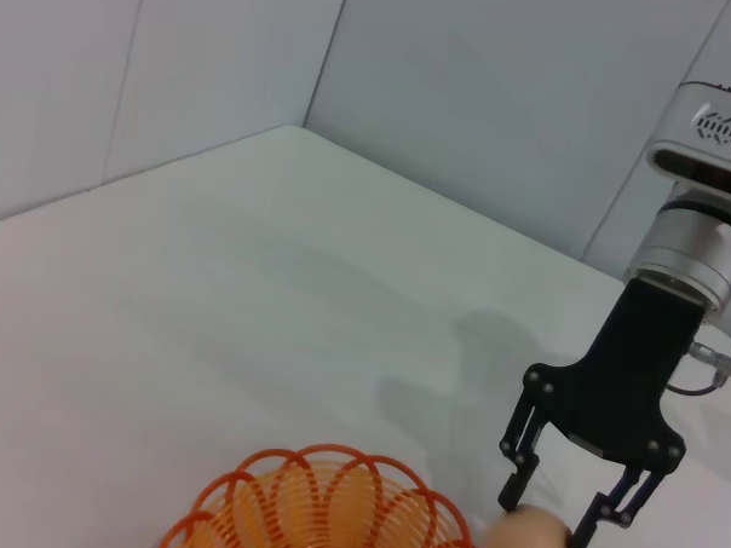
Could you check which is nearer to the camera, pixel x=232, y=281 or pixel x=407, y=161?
pixel x=232, y=281
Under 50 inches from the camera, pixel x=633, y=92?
Yes.
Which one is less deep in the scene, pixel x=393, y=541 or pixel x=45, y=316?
pixel x=393, y=541
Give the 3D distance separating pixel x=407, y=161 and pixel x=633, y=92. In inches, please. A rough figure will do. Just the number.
11
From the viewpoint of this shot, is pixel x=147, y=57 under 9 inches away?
No.
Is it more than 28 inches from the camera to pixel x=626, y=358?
No.
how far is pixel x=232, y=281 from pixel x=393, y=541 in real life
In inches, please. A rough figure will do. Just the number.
10
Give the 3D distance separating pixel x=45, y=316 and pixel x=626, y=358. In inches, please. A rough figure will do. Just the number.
13
